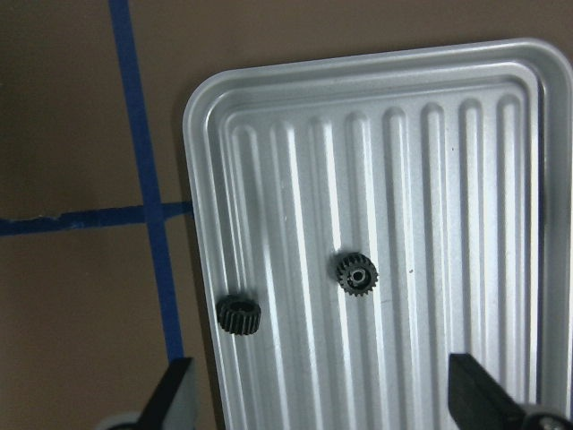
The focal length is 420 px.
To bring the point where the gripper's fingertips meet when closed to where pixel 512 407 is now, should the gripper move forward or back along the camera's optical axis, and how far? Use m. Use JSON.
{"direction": "back", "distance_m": 0.050}

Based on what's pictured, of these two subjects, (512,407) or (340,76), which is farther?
(340,76)

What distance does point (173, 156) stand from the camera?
227mm

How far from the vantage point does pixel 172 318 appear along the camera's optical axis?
0.802ft

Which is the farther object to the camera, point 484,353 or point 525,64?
point 484,353

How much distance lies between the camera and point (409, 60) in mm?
211

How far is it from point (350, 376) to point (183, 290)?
0.11m

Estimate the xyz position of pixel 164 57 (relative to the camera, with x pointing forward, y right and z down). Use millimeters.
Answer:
(217, -65, -82)

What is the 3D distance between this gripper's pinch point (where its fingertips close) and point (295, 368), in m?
0.10

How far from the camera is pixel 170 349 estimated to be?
24.8 cm

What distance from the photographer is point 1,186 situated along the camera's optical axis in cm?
23.0

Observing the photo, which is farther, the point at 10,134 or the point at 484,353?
the point at 484,353

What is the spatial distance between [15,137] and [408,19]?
8.58 inches

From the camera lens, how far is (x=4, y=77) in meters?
0.22

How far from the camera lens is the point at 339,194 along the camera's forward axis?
0.753 feet

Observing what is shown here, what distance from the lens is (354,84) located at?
8.59 inches

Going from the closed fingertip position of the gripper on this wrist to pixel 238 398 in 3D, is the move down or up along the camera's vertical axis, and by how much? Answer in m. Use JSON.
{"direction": "down", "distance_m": 0.052}

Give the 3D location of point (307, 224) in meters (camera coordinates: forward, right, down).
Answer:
(0.233, 0.011, 0.005)

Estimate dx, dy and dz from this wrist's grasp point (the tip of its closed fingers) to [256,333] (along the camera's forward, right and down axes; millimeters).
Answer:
(84, -30, 12)

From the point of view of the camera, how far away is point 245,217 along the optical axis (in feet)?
0.76

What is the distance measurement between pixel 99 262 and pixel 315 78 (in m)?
0.16

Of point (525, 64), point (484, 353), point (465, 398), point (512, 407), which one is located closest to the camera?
point (512, 407)

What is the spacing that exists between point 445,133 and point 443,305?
0.10m

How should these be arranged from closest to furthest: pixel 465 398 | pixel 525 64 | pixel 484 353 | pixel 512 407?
pixel 512 407, pixel 465 398, pixel 525 64, pixel 484 353

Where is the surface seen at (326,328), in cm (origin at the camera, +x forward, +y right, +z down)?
(24.4, 2.2, 6.6)

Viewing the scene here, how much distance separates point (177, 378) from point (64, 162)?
0.15 metres

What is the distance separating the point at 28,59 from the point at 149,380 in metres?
0.19
